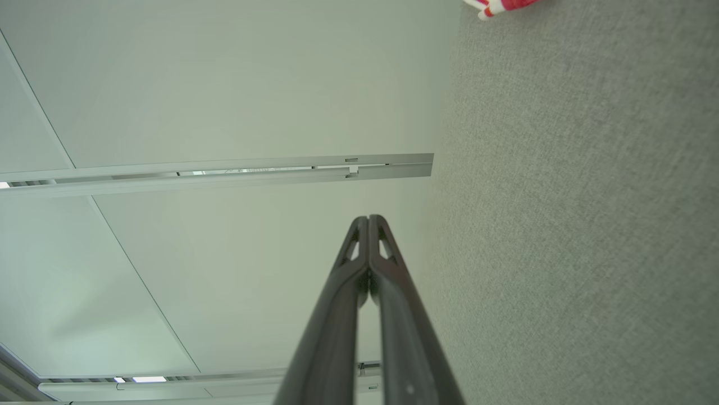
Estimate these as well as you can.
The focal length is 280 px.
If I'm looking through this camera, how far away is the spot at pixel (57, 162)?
About 72.7 cm
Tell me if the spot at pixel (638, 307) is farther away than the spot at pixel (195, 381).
No
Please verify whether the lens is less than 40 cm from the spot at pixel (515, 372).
Yes
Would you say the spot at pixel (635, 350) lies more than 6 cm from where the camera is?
Yes
